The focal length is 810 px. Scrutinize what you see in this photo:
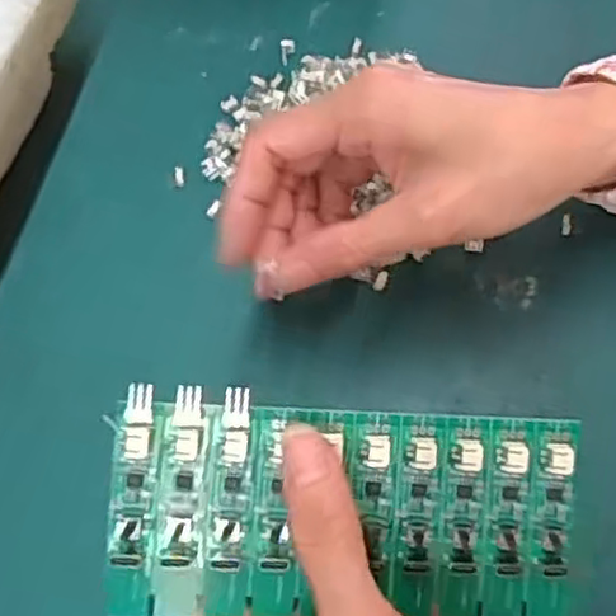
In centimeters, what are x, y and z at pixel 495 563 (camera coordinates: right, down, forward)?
(5.8, 7.8, 25.2)

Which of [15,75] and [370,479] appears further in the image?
[15,75]

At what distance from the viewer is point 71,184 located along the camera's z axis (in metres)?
0.377

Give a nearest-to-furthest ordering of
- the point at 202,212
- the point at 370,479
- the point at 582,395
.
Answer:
1. the point at 370,479
2. the point at 582,395
3. the point at 202,212

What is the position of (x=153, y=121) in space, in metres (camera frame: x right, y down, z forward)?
(-0.072, -0.089, 0.388)

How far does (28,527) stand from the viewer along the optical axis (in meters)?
0.326

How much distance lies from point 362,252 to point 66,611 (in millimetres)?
167

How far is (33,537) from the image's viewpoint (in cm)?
32.5

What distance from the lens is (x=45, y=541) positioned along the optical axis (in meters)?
0.324

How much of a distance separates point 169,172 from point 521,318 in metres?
0.171

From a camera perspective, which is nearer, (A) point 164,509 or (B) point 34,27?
(A) point 164,509

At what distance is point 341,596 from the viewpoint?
0.218 m

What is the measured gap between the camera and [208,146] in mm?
379

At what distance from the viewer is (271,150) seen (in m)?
0.275

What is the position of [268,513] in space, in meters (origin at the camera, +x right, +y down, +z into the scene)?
(-0.011, 0.061, 0.253)

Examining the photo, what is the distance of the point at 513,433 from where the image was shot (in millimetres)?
250

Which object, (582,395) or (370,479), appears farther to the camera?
(582,395)

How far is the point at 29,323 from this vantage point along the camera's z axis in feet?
1.154

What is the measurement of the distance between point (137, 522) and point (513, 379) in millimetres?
154

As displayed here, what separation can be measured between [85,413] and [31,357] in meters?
0.033

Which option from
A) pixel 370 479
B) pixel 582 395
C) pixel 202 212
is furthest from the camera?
pixel 202 212

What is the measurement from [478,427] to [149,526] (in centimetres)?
10.2

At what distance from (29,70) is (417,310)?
7.38 inches
